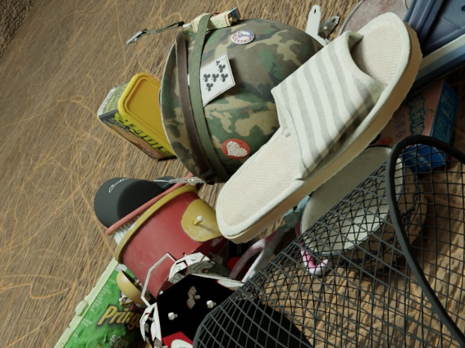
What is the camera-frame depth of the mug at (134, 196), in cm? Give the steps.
Opposite edges: (100, 222), (165, 180)
True size across the view ≈ 11.0 cm
Size in the image = √((165 − 100)² + (222 − 180)²) = 77 px
Focal length ≈ 750 px
Distance = focal length × true size / size in the image = 750 × 11.0 / 77 = 107.1 cm
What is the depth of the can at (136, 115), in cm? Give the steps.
Opposite edges: (138, 73), (156, 159)
True size across the view ≈ 13.2 cm
Size in the image = √((156 − 138)² + (159 − 73)²) = 88 px
Distance = focal length × true size / size in the image = 750 × 13.2 / 88 = 112.5 cm
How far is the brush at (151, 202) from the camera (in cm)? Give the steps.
Opposite edges: (107, 235), (186, 177)
True size across the view ≈ 13.2 cm
Size in the image = √((186 − 107)² + (235 − 177)²) = 98 px
Distance = focal length × true size / size in the image = 750 × 13.2 / 98 = 101.0 cm
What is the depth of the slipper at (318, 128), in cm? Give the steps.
Opposite edges: (215, 209), (417, 38)
True size across the view ≈ 24.9 cm
Size in the image = √((417 − 215)² + (209 − 38)²) = 265 px
Distance = focal length × true size / size in the image = 750 × 24.9 / 265 = 70.5 cm
